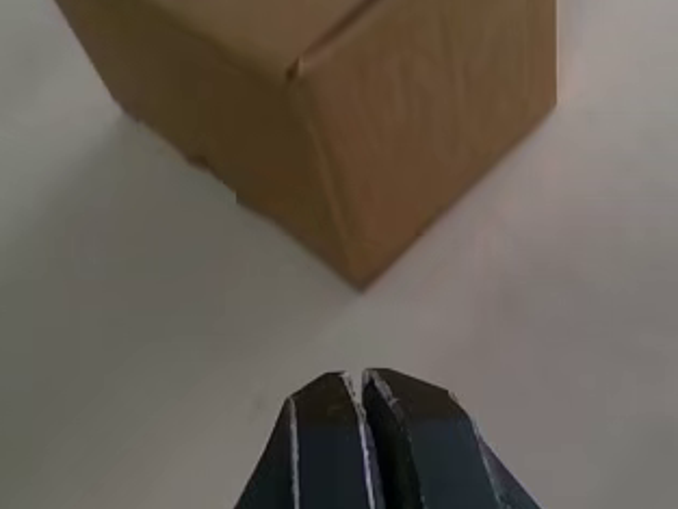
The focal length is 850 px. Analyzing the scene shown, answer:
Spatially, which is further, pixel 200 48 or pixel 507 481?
pixel 200 48

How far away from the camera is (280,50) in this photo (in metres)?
0.144

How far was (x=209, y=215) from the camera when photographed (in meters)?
0.207

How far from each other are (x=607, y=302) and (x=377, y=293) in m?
0.046

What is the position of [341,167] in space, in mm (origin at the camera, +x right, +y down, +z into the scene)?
(0, -16, 158)

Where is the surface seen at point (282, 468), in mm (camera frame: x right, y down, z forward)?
(-5, 19, 72)

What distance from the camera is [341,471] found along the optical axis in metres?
0.071

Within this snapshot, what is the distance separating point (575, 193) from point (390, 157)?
0.139ft

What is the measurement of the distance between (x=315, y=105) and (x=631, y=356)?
72 mm

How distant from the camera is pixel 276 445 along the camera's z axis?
76 mm

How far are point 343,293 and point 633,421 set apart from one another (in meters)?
0.065

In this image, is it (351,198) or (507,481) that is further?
(351,198)

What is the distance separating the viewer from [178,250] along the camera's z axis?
20.4cm

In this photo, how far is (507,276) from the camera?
0.571 feet

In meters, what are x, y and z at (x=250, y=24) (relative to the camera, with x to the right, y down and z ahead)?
(-0.015, -0.039, 0.150)

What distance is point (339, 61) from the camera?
0.144 metres

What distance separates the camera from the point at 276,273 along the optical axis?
19.1cm

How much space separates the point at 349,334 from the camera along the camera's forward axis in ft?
0.580

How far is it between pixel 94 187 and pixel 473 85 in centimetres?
10.6

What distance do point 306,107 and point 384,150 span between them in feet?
0.080
